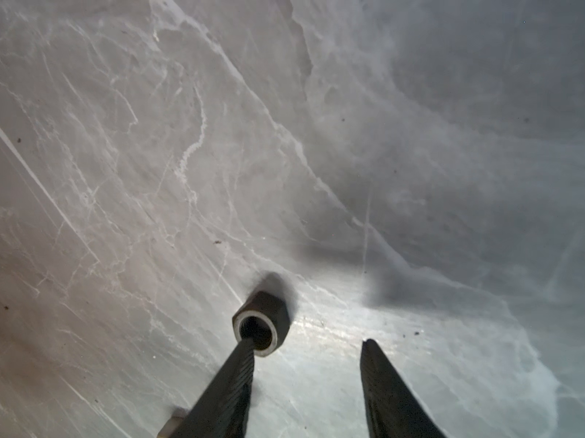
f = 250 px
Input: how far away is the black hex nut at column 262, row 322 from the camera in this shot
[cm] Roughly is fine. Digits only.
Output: 12
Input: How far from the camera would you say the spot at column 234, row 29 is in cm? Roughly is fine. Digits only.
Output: 10
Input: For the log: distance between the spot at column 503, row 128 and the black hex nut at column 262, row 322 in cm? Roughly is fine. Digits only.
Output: 12
